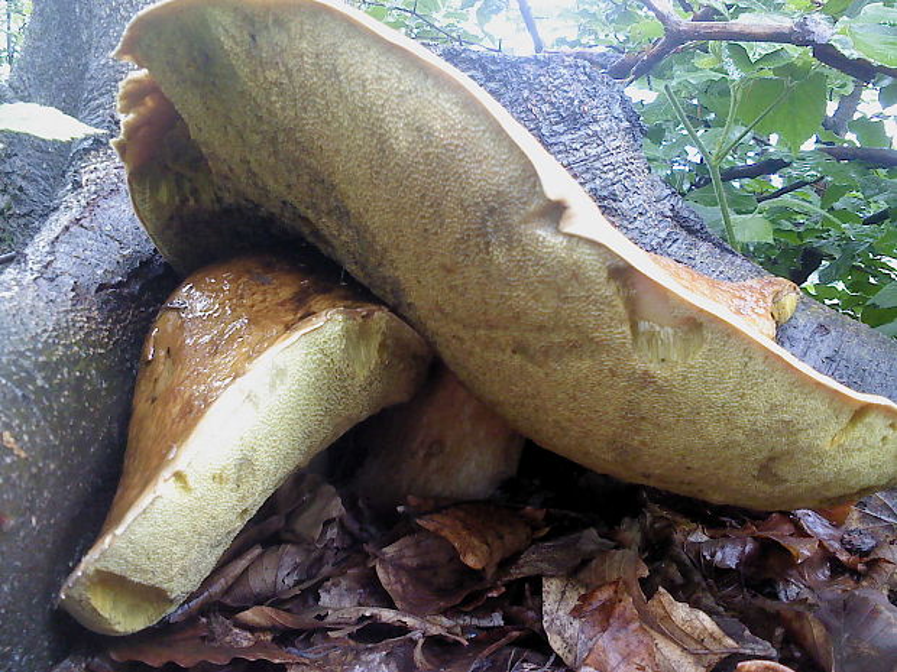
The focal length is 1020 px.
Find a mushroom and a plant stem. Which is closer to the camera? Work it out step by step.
Mushroom: at (232, 422), depth ~ 35.0 cm
Plant stem: at (709, 168), depth ~ 62.6 cm
Comparison: 35.0 < 62.6
Closer: mushroom
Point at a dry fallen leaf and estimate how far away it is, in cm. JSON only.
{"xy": [346, 619], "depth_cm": 40.3}
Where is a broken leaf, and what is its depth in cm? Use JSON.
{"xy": [481, 532], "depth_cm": 44.0}
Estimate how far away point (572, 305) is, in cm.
33.3
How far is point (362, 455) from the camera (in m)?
0.486
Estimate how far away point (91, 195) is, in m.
0.467
